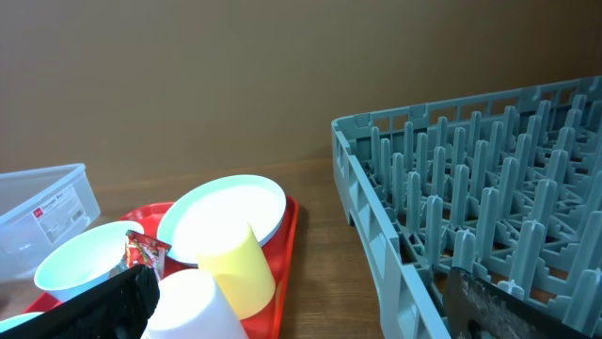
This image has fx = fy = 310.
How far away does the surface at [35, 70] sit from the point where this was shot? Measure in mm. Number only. 569
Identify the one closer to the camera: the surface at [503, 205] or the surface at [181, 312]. surface at [181, 312]
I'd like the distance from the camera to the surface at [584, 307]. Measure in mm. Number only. 216
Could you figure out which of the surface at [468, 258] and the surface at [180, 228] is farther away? surface at [180, 228]
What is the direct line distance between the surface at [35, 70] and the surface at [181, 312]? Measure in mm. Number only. 615
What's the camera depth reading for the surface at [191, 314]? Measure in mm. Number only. 215
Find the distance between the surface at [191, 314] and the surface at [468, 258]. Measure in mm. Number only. 212
